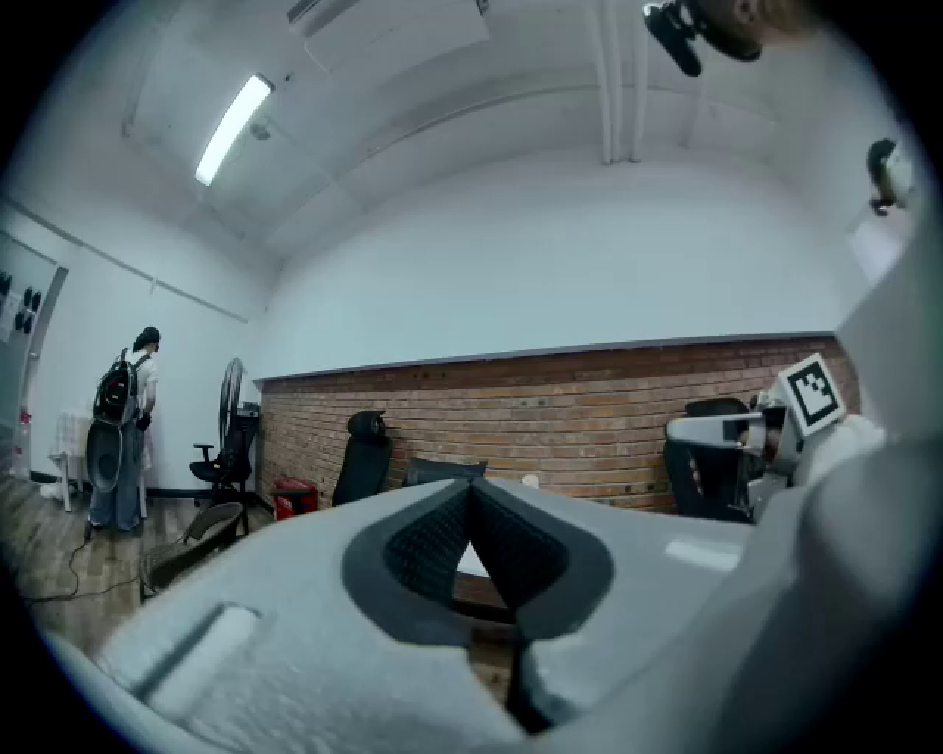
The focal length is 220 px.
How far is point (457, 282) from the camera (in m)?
1.15
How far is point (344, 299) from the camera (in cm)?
150.5
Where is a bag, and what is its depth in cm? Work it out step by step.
Position in the image: (441, 473)
Edge pixels: (405, 473), (486, 464)
Apparent span = √((486 - 405)² + (473 - 464)²) = 81 px
Physical span ≈ 30.6 cm
Depth = focal length × physical span / apparent span = 220 × 30.6 / 81 = 83.1 cm
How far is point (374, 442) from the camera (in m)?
1.09
